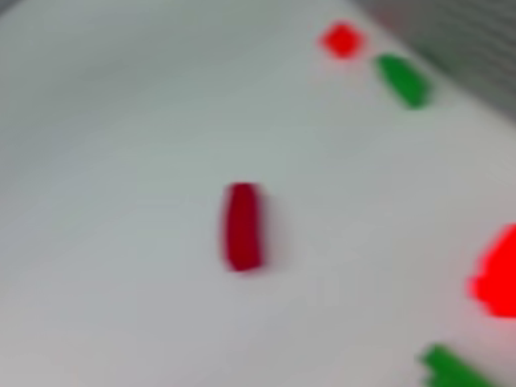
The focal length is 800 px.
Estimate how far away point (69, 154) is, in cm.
53.1
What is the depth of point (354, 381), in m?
0.312
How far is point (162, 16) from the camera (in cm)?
59.1
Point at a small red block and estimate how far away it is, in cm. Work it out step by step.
Location: (511, 285)
Edge pixels: (509, 226), (509, 317)
Size in the image = 317 - 226 = 91 px
Physical size: about 3.4 cm
Distance from the camera = focal length * physical size / size in the image = 800 * 3.4 / 91 = 29.9 cm
